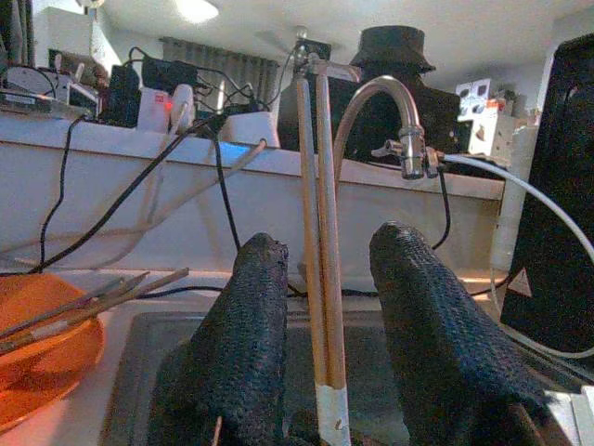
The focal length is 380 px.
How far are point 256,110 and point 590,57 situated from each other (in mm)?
454

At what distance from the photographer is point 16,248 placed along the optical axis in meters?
0.460

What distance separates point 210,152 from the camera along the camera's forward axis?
0.514 metres

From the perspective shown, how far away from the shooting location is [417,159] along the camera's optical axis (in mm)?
388

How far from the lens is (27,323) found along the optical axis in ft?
1.126

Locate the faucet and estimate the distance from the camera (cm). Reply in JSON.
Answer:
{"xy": [412, 153], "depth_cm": 38.9}

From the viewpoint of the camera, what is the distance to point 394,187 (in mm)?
628

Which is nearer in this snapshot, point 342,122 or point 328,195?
point 328,195

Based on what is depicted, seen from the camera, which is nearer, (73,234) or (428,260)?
(428,260)

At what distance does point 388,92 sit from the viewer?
42.8cm

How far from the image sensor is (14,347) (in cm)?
30.0

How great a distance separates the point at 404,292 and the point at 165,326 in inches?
17.43

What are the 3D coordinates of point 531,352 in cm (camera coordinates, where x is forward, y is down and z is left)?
(54.8, 18.6, -34.3)

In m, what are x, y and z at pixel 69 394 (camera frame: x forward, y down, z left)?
(0.326, 0.147, 0.202)

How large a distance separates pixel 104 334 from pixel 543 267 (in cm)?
59.8

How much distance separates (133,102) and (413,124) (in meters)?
0.394

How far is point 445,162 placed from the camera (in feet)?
1.364

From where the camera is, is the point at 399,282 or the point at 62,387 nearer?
the point at 399,282
